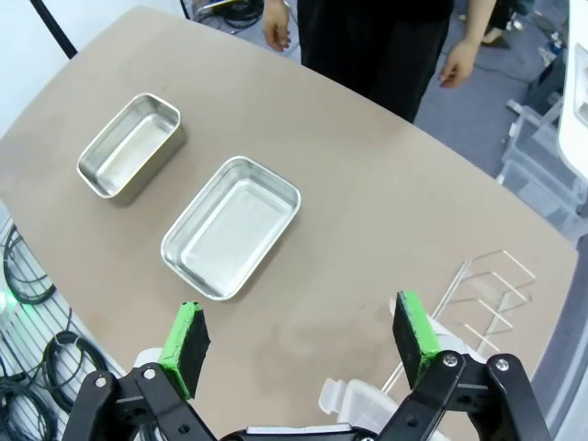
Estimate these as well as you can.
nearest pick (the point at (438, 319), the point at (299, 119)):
point at (438, 319)
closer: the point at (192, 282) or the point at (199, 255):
point at (192, 282)
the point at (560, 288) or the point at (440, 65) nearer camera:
point at (560, 288)
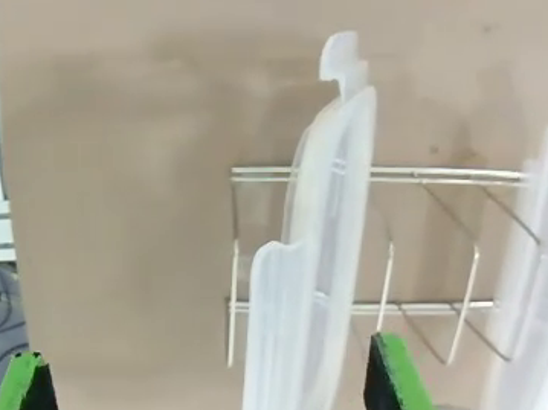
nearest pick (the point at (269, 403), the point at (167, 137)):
point at (269, 403)
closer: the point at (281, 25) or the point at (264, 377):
point at (264, 377)
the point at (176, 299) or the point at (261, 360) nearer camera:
point at (261, 360)
